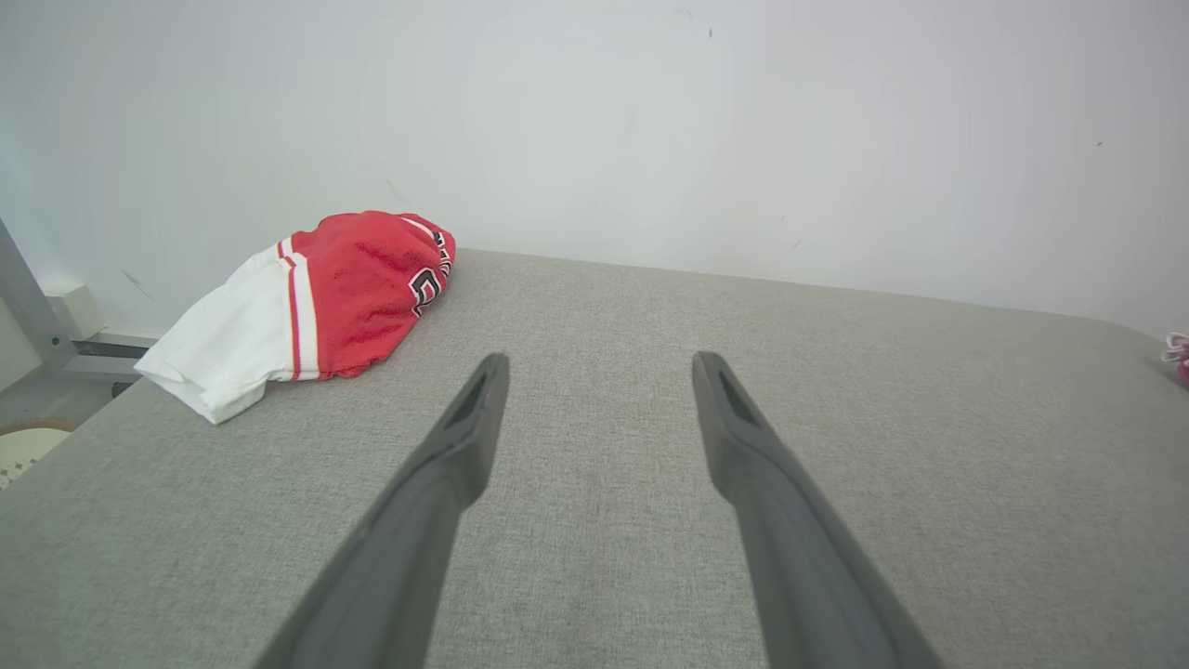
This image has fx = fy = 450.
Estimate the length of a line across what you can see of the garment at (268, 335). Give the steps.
Actual size: about 24.5 cm
Opposite edges: (168, 390), (452, 236)
Size in pixels = sqrt((452 - 168)^2 + (390 - 236)^2) = 323 px
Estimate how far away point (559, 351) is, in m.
0.332
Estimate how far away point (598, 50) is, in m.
0.539
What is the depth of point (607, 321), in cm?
37.5
